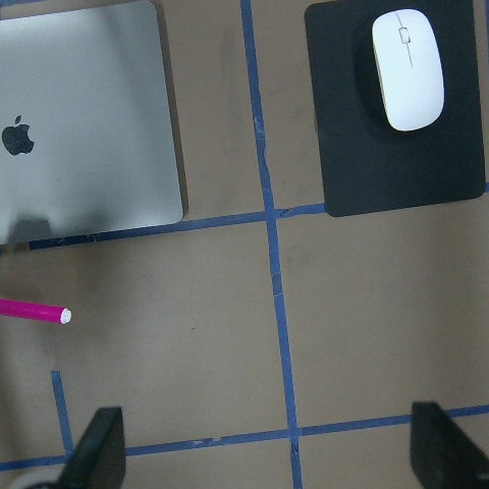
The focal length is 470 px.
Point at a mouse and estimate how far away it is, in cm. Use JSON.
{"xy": [406, 55], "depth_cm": 44.3}
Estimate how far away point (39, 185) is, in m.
0.477
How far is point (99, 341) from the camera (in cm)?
50.5
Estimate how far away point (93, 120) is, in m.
0.469
